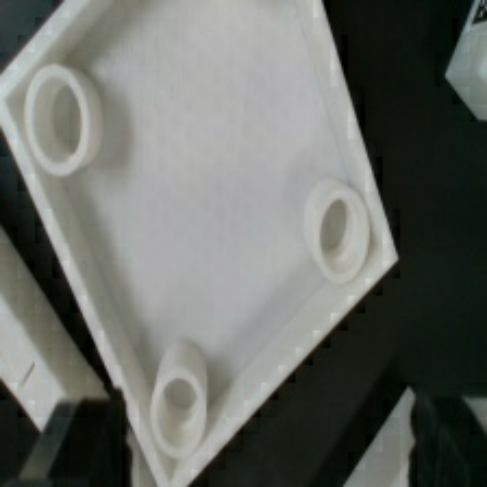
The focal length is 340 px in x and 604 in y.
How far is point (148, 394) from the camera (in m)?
0.224
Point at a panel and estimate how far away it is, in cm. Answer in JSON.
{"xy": [207, 218], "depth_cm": 21.9}
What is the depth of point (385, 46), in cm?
22.0
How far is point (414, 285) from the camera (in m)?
0.239
